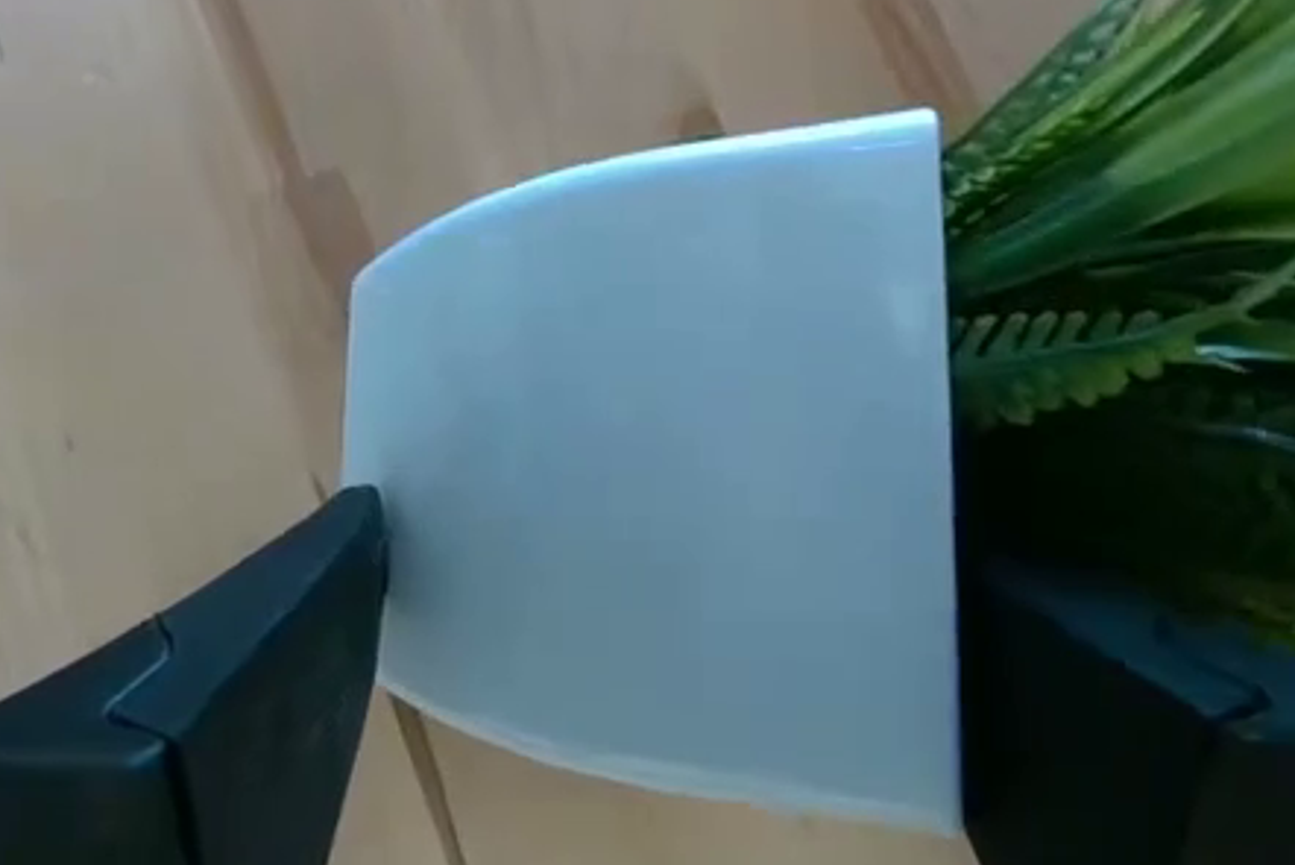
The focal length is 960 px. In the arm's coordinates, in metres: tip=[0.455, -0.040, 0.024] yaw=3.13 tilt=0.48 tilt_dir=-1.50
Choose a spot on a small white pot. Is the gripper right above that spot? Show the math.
Small white pot: pixel (648, 505)
Where the gripper would land: (651, 543)
Error right in the picture: about -0.002 m
Error up in the picture: about 0.004 m
Picture right, in the arm's axes = (cos(yaw), sin(yaw)) = (cos(3.13), sin(3.13)) = (-1.000, 0.012)
Picture up, in the arm's axes = (-sin(yaw), cos(yaw)) = (-0.012, -1.000)
Move = error right * picture right + error up * picture up = -0.002 * (-1.000, 0.012) + 0.004 * (-0.012, -1.000) = (0.002, -0.004) m
Goal = tip + move = (0.455, -0.040) + (0.002, -0.004) = (0.457, -0.044) m
Distance to move = sqrt(0.002^2 + (-0.004)^2) = 0.004 m
Lined up (within 0.02 m)? 0.004 < 0.02, so yes
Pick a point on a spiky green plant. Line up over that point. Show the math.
Spiky green plant: pixel (1211, 300)
Where the gripper would land: (651, 543)
Error right in the picture: about 0.045 m
Error up in the picture: about 0.022 m
Picture right, in the arm's axes = (cos(yaw), sin(yaw)) = (cos(3.13), sin(3.13)) = (-1.000, 0.012)
Picture up, in the arm's axes = (-sin(yaw), cos(yaw)) = (-0.012, -1.000)
Move = error right * picture right + error up * picture up = 0.045 * (-1.000, 0.012) + 0.022 * (-0.012, -1.000) = (-0.045, -0.021) m
Goal = tip + move = (0.455, -0.040) + (-0.045, -0.021) = (0.410, -0.061) m
Distance to move = sqrt((-0.045)^2 + (-0.021)^2) = 0.050 m
Lined up already (within 0.02 m)? 0.050 >= 0.02, so no
